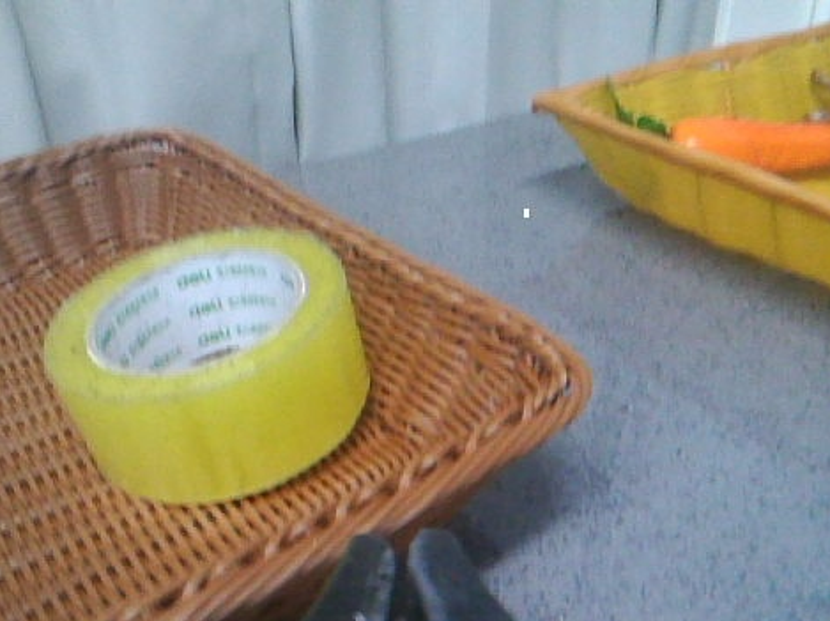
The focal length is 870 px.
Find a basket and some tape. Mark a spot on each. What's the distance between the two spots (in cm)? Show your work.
Basket: at (18, 605), depth ≈ 27.6 cm
Tape: at (227, 397), depth ≈ 28.1 cm
Gap in the image plane ≈ 9.1 cm
Depth gap = 28.1 − 27.6 = 0.5 cm
Total distance = √(gap in the image plane² + depth gap²) = √(9.1² + 0.5²) = 9.1 cm
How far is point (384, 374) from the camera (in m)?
0.353
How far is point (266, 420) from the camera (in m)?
0.291
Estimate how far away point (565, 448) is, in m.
0.352
